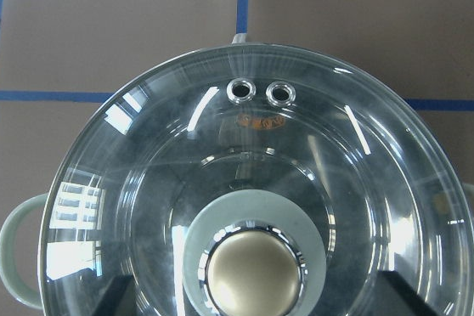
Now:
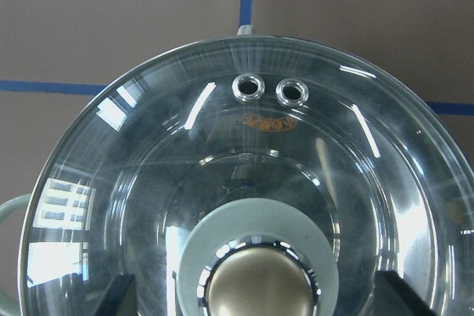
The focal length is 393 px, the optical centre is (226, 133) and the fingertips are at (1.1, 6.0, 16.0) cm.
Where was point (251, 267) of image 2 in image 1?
[245, 249]
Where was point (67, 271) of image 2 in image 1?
[82, 266]
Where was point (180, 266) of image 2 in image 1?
[183, 252]
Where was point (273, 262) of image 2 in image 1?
[265, 244]
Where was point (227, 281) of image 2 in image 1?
[224, 261]
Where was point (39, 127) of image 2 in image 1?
[52, 134]
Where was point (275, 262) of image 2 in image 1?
[267, 244]
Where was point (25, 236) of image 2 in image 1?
[42, 237]
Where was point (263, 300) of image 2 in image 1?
[256, 277]
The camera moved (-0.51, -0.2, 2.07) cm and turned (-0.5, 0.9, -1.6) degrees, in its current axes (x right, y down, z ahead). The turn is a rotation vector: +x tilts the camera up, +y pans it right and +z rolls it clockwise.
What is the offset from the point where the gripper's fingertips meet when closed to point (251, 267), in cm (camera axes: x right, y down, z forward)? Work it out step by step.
In image 1: (245, 249)
Lens distortion: small
With the camera's turn undone = (245, 249) rotated by (0.5, -0.9, 1.6) degrees = (236, 246)
Disparity in y = 246 - 267 = -21 px
Pixels from centre = 246 - 133 = 113 px
Depth = (focal length * move down - pixels from centre * move ahead) / disparity = (393 * (-0.2) - 113 * 2.07) / (-21) = (-78.6 - 233.91) / (-21) = -312.51 / (-21) = 14.9 cm
Right of the camera = (x - centre x) * depth / focal length = (251 - 226) * 14.9 / 393 = 0.9 cm
Down from the camera = (y - centre y) * depth / focal length = (267 - 133) * 14.9 / 393 = 5.1 cm
From the fingertips = (right, down, depth) - fingertips = (0.9, 5.1, 14.9) - (1.1, 6.0, 16.0) = (-0.2, -0.9, -1.1) cm
Between the fingers? yes
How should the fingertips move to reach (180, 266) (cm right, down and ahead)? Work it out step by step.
In image 1: (183, 252)
Lens distortion: small
With the camera's turn undone = (183, 252) rotated by (0.5, -0.9, 1.6) degrees = (174, 247)
Disparity in y = 247 - 266 = -19 px
Pixels from centre = 247 - 133 = 114 px
Depth = (focal length * move down - pixels from centre * move ahead) / disparity = (393 * (-0.2) - 114 * 2.07) / (-19) = (-78.6 - 235.98) / (-19) = -314.58 / (-19) = 16.6 cm
Right of the camera = (x - centre x) * depth / focal length = (180 - 226) * 16.6 / 393 = -1.9 cm
Down from the camera = (y - centre y) * depth / focal length = (266 - 133) * 16.6 / 393 = 5.6 cm
From the fingertips = (right, down, depth) - fingertips = (-1.9, 5.6, 16.6) - (1.1, 6.0, 16.0) = (-3.0, -0.4, 0.6) cm
Between the fingers? maybe
